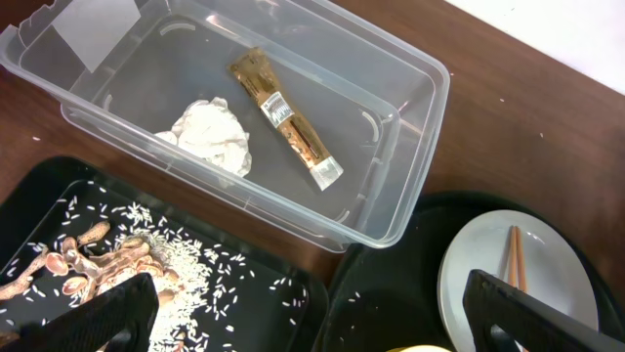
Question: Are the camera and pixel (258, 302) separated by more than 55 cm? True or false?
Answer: false

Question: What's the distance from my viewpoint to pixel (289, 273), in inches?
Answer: 12.0

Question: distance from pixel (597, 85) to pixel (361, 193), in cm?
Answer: 44.2

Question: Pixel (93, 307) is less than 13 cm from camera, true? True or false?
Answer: true

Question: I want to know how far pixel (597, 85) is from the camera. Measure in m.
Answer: 0.487

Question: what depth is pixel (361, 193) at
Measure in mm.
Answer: 348

